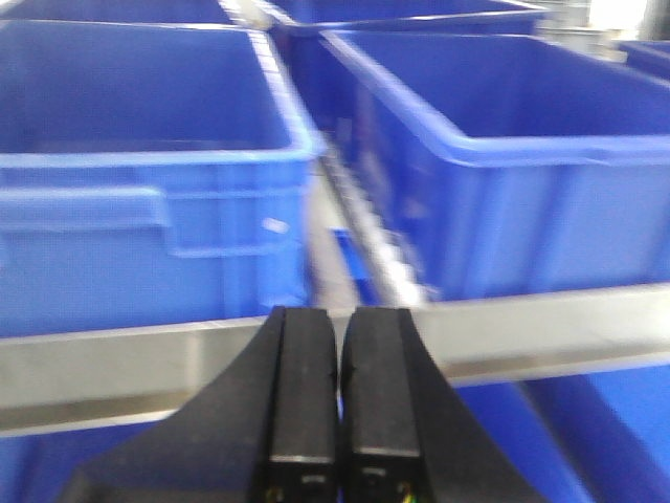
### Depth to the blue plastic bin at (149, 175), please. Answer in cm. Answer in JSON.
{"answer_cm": 33.6}

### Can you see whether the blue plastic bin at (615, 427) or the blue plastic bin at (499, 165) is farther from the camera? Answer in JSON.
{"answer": "blue plastic bin at (615, 427)"}

